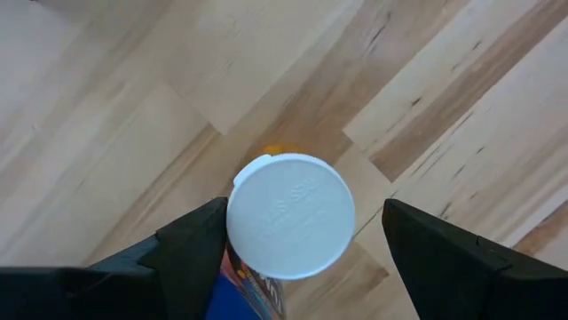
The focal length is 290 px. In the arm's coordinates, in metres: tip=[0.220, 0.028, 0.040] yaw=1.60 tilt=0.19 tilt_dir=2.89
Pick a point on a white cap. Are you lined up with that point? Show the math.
White cap: pixel (290, 210)
Spot straight below the gripper: (312, 212)
Error right in the picture ≈ -0.009 m
Error up in the picture ≈ 0.006 m
Picture right, in the arm's axes = (cos(yaw), sin(yaw)) = (cos(1.60), sin(1.60)) = (-0.029, 1.000)
Picture up, in the arm's axes = (-sin(yaw), cos(yaw)) = (-1.000, -0.029)
Move = error right × picture right + error up × picture up = -0.009 × (-0.029, 1.000) + 0.006 × (-1.000, -0.029) = (-0.006, -0.009) m
New position = tip + move = (0.220, 0.028) + (-0.006, -0.009) = (0.214, 0.019) m
Length of the move = √((-0.006)² + (-0.009)²) = 0.011 m
Lined up (within 0.02 m)? 0.011 < 0.02, so yes
